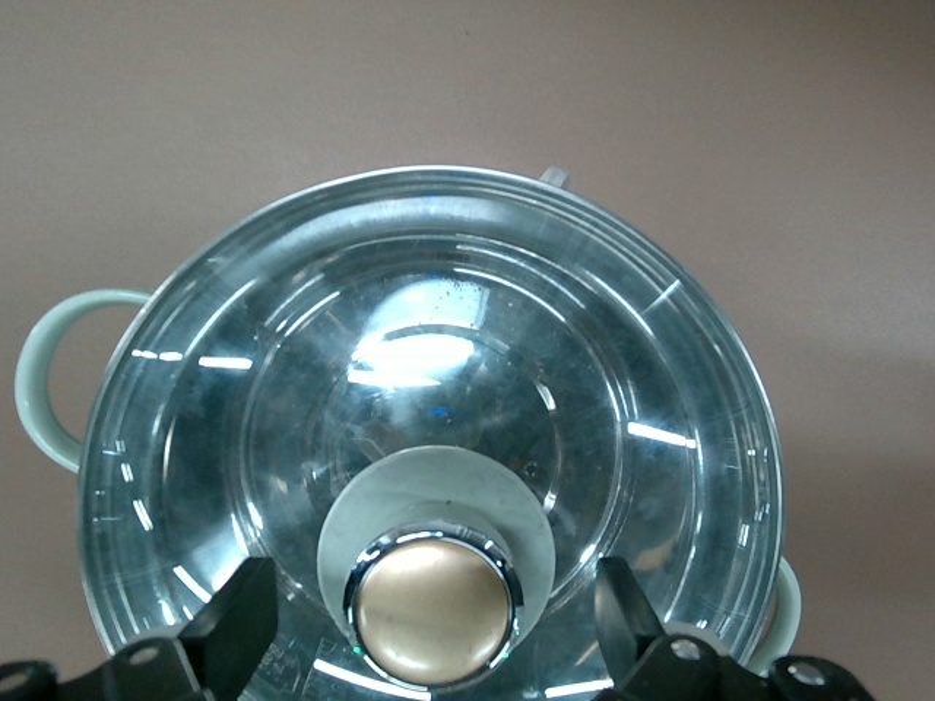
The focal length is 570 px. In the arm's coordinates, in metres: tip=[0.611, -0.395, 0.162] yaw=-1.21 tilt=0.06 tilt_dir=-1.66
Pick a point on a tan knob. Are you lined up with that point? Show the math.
Tan knob: at (433, 606)
Spot straight below the gripper: (436, 570)
Offset right in the picture ~ 0.000 m
Offset up in the picture ~ 0.004 m
Picture right, in the arm's axes = (cos(yaw), sin(yaw)) = (cos(-1.21), sin(-1.21)) = (0.353, -0.936)
Picture up, in the arm's axes = (-sin(yaw), cos(yaw)) = (0.936, 0.353)
Move = offset right * picture right + offset up * picture up = 0.000 * (0.353, -0.936) + 0.004 * (0.936, 0.353) = (0.004, 0.001) m
Goal = tip + move = (0.611, -0.395) + (0.004, 0.001) = (0.615, -0.394) m
Distance to move = sqrt(0.004**2 + 0.001**2) = 0.004 m
Lined up (within 0.02 m)? 0.004 < 0.02, so yes
